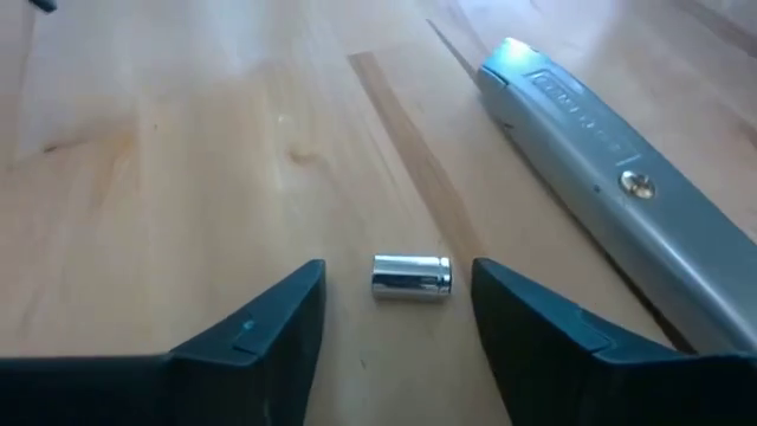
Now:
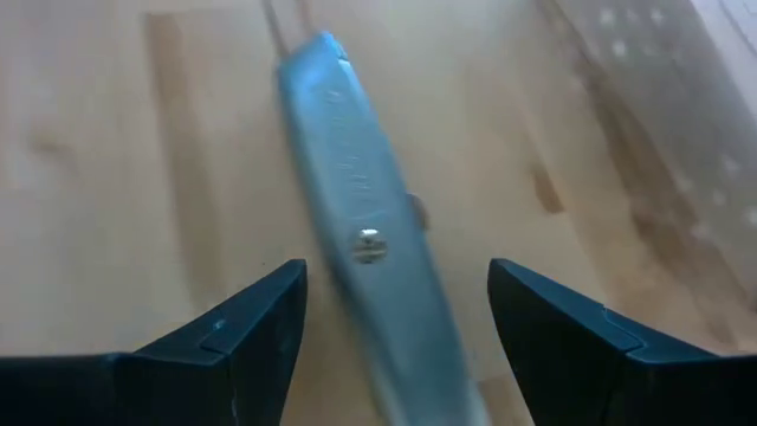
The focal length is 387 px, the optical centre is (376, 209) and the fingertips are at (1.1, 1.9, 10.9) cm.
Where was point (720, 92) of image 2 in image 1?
out of view
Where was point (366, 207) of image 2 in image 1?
[621, 155]
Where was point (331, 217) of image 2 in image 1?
[589, 168]
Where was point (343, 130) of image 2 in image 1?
[567, 100]
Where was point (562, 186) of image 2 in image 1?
out of view
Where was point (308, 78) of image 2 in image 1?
[513, 68]
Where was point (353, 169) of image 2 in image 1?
[592, 128]
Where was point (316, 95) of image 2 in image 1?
[528, 79]
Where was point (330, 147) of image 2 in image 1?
[561, 114]
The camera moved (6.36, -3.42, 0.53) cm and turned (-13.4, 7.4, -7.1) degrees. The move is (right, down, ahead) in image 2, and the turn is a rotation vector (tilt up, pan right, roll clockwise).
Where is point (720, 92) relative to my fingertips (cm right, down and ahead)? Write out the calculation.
Match in image 1: out of view, so can't triangulate
Depth ≈ 17.9 cm
Right of the camera ≈ 16.1 cm
Down from the camera ≈ -5.5 cm
Offset = (right, down, depth) − fingertips = (16.1, -5.5, 17.9) − (1.1, 1.9, 10.9) = (15.0, -7.4, 7.0) cm
Would the fingertips close on that exact spot? no
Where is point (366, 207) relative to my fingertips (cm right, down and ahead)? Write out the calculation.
Match in image 1: (621, 155)
Lens distortion: small
Without the rotation = (621, 155) rotated by (13.4, -7.4, 7.1) degrees = (576, 94)
Shift in x = 576 − 366 = 210 px
Pixels from centre = 576 − 376 = 200 px
Depth = (focal length × move right − pixels from centre × move ahead) ÷ shift = (387 × 6.36 − 200 × 0.53) ÷ 210 = (2461.32 − 106) ÷ 210 = 2355.32 ÷ 210 = 11.2 cm
Right of the camera = (x − centre x) × depth ÷ focal length = (366 − 376) × 11.2 ÷ 387 = -0.3 cm
Down from the camera = (y − centre y) × depth ÷ focal length = (207 − 209) × 11.2 ÷ 387 = -0.1 cm
Offset = (right, down, depth) − fingertips = (-0.3, -0.1, 11.2) − (1.1, 1.9, 10.9) = (-1.4, -2.0, 0.3) cm
Would the fingertips close on that exact spot? maybe
